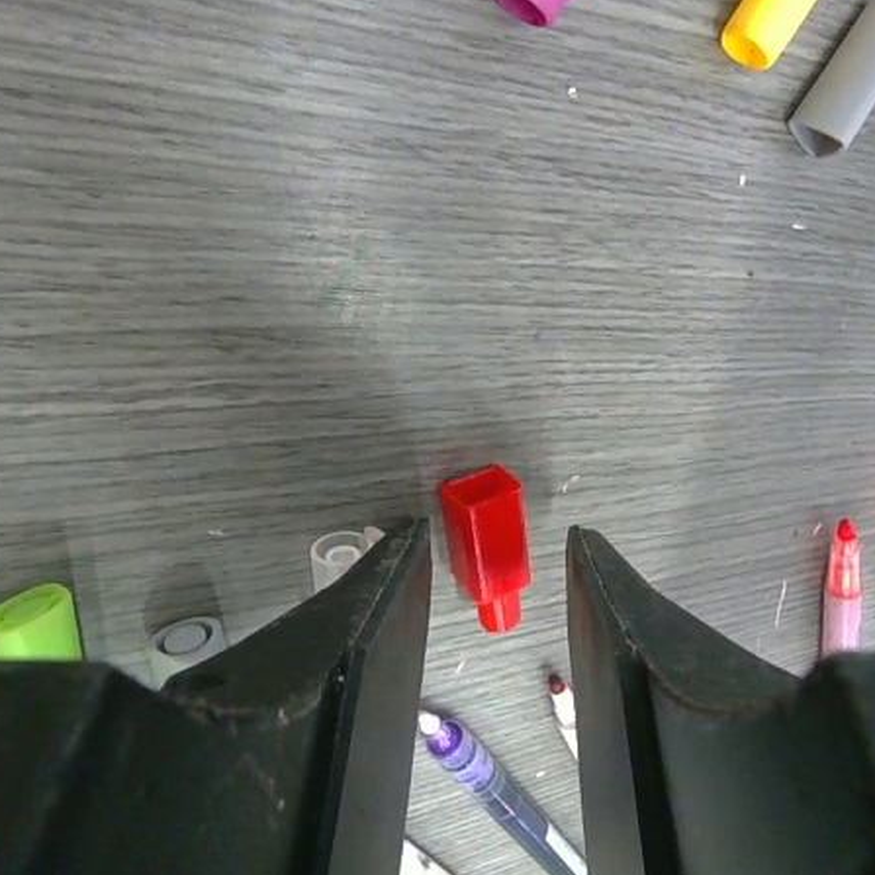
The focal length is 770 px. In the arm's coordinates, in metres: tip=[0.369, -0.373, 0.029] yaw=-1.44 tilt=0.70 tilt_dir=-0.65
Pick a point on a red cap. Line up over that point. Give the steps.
Red cap: pixel (486, 521)
Going straight down, the gripper lands at: (494, 538)
Offset right in the picture ≈ -0.002 m
Offset up in the picture ≈ 0.005 m
Picture right, in the arm's axes = (cos(yaw), sin(yaw)) = (cos(-1.44), sin(-1.44)) = (0.130, -0.991)
Picture up, in the arm's axes = (-sin(yaw), cos(yaw)) = (0.991, 0.130)
Move = offset right × picture right + offset up × picture up = -0.002 × (0.130, -0.991) + 0.005 × (0.991, 0.130) = (0.005, 0.003) m
Goal = tip + move = (0.369, -0.373) + (0.005, 0.003) = (0.374, -0.370) m
Length of the move = √(0.005² + 0.003²) = 0.006 m
Lined up before the move (within 0.02 m)? 0.006 < 0.02, so yes
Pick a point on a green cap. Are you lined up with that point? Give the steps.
Green cap: pixel (32, 625)
Going straight down, the gripper lands at: (494, 538)
Offset right in the picture ≈ -0.077 m
Offset up in the picture ≈ 0.006 m, after correcting for the viewing angle (in raw pixels, the point is below the landing spot)
Picture right, in the arm's axes = (cos(yaw), sin(yaw)) = (cos(-1.44), sin(-1.44)) = (0.130, -0.991)
Picture up, in the arm's axes = (-sin(yaw), cos(yaw)) = (0.991, 0.130)
Move = offset right × picture right + offset up × picture up = -0.077 × (0.130, -0.991) + 0.006 × (0.991, 0.130) = (-0.004, 0.077) m
Goal = tip + move = (0.369, -0.373) + (-0.004, 0.077) = (0.365, -0.296) m
Length of the move = √((-0.004)² + 0.077²) = 0.077 m
Lined up (within 0.02 m)? 0.077 ≥ 0.02, so no
